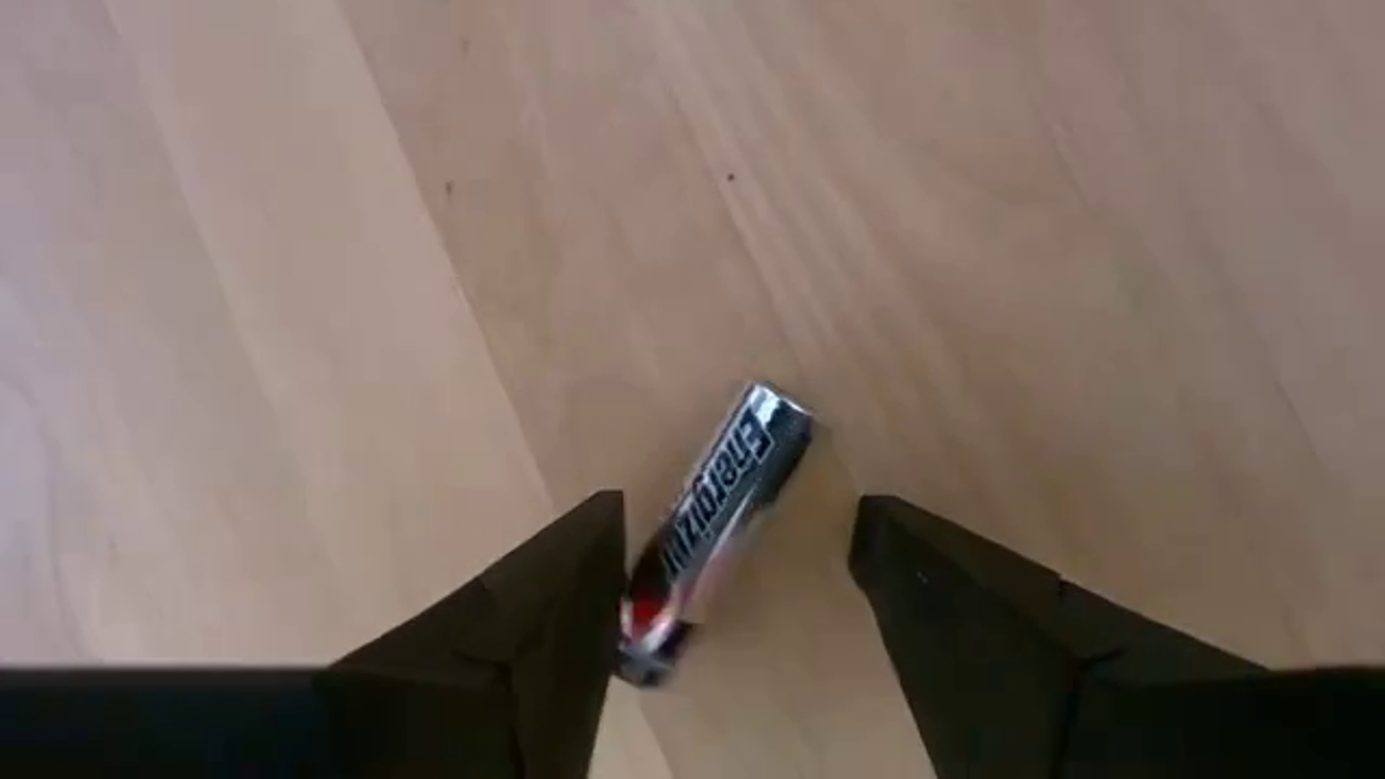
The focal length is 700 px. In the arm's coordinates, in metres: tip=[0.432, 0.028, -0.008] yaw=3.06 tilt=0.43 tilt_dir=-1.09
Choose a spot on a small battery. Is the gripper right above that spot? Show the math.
Small battery: pixel (758, 446)
Spot straight below the gripper: (763, 519)
Gap right in the picture: about 0.001 m
Gap up in the picture: about 0.011 m
Picture right, in the arm's axes = (cos(yaw), sin(yaw)) = (cos(3.06), sin(3.06)) = (-0.997, 0.082)
Picture up, in the arm's axes = (-sin(yaw), cos(yaw)) = (-0.082, -0.997)
Move = gap right * picture right + gap up * picture up = 0.001 * (-0.997, 0.082) + 0.011 * (-0.082, -0.997) = (-0.002, -0.011) m
Target = tip + move = (0.432, 0.028) + (-0.002, -0.011) = (0.430, 0.017) m
Distance to move = sqrt((-0.002)^2 + (-0.011)^2) = 0.011 m
Lined up (within 0.02 m)? 0.011 < 0.02, so yes
